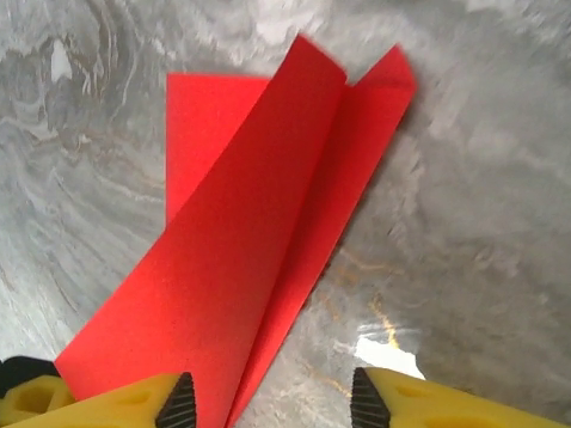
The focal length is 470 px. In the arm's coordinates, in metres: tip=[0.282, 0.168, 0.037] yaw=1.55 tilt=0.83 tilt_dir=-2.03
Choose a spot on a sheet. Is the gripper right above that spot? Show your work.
Sheet: pixel (244, 262)
Going straight down, the gripper lands at: (349, 352)
Gap right in the image: about -0.017 m
Gap up in the image: about 0.023 m
Image right, in the arm's axes = (cos(yaw), sin(yaw)) = (cos(1.55), sin(1.55)) = (0.021, 1.000)
Image up, in the arm's axes = (-sin(yaw), cos(yaw)) = (-1.000, 0.021)
Move = gap right * image right + gap up * image up = -0.017 * (0.021, 1.000) + 0.023 * (-1.000, 0.021) = (-0.023, -0.017) m
New position = tip + move = (0.282, 0.168) + (-0.023, -0.017) = (0.259, 0.151) m
Distance to move = sqrt((-0.023)^2 + (-0.017)^2) = 0.029 m
Lined up (within 0.02 m)? 0.029 >= 0.02, so no
